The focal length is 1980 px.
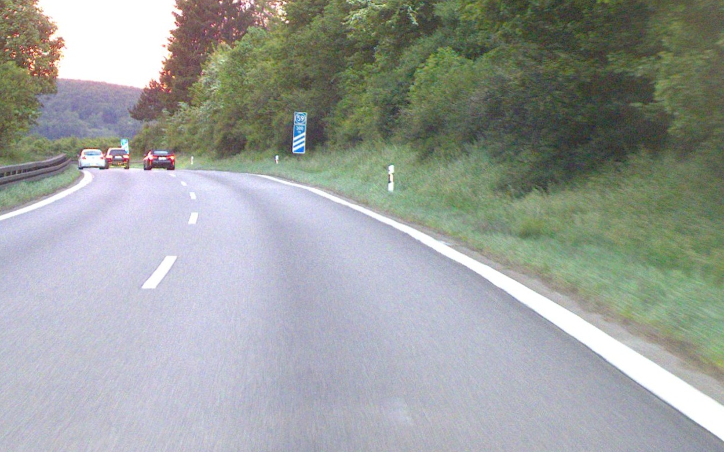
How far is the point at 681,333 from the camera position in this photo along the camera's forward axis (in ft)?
51.7

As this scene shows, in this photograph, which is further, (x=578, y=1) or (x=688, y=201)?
(x=578, y=1)

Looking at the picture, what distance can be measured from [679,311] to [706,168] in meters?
16.5

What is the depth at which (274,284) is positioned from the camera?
21.2 meters

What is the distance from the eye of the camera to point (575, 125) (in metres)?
42.1

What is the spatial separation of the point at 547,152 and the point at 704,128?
49.5 feet

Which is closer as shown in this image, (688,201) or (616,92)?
(688,201)

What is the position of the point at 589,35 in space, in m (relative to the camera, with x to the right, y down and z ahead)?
(4.69, -3.91, 40.84)

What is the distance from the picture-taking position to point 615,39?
36.3 m

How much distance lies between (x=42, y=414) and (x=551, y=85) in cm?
2985

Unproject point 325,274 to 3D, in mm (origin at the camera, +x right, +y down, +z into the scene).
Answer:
(-424, 559, 22885)

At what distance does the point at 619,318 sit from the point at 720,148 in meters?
14.3

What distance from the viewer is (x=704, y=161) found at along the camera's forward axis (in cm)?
3013

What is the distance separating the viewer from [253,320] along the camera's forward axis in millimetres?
16980

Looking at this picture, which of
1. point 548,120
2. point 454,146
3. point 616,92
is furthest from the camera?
point 454,146

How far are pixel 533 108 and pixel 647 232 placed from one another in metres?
24.7

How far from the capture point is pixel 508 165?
4868 centimetres

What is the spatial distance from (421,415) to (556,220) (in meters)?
20.1

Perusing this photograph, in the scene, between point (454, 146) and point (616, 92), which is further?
point (454, 146)

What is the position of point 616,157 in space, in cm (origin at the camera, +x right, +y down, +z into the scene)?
(491, -131, 3832)

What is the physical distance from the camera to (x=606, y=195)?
34.2 m

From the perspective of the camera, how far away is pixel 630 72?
120ft

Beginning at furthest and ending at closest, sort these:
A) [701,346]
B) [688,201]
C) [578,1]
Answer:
[578,1], [688,201], [701,346]
